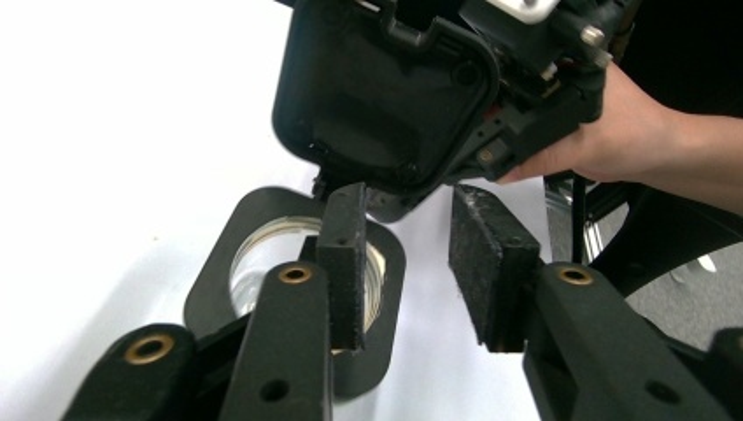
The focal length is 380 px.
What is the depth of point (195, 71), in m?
0.295
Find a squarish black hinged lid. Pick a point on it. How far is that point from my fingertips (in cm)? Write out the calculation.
Where the fingertips would meet: pixel (405, 217), depth ≈ 11.2 cm
Squarish black hinged lid: pixel (388, 86), depth ≈ 14.2 cm
Ahead = object depth - fingertip depth = 14.2 - 11.2 = 3.0 cm
Right of the fingertips ≈ -0.4 cm
Down from the fingertips ≈ -4.8 cm
Straight-line distance = √(ahead² + right² + down²) = √(3.0² + (-0.4)² + (-4.8)²) = 5.7 cm
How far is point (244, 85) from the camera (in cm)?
30.4
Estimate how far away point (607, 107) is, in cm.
20.3
